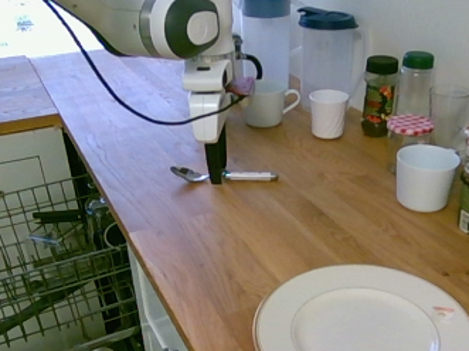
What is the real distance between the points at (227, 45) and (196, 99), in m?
0.104
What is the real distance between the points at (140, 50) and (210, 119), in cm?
14.1
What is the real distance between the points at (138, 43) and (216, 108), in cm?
14.5
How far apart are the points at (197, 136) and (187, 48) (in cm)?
13.9
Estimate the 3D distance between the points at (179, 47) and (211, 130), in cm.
13.8
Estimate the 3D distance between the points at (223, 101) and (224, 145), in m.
0.104
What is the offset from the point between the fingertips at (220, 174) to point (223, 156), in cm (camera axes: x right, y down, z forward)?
0.3, -3.7, 2.3
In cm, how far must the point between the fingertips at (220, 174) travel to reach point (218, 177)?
5.1
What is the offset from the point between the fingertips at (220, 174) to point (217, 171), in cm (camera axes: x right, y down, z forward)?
0.1, 0.2, -5.7
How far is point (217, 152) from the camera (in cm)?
91.8
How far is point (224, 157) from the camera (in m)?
1.025
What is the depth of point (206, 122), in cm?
84.9
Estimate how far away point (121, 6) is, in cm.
78.1
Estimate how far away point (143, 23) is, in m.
0.761
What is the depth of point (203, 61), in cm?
85.5
